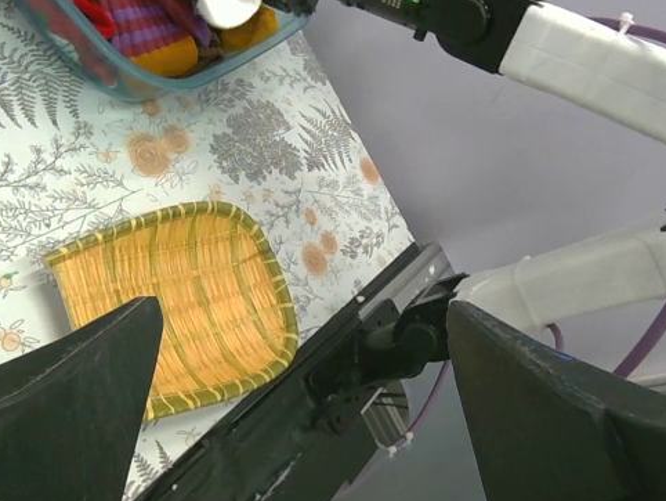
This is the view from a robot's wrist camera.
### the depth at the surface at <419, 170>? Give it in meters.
0.814

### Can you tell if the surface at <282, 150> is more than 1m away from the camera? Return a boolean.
false

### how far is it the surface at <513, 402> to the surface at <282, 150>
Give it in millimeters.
574

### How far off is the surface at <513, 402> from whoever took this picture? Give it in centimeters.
10.1

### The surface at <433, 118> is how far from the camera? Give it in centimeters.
77.6

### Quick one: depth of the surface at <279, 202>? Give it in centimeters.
61.0

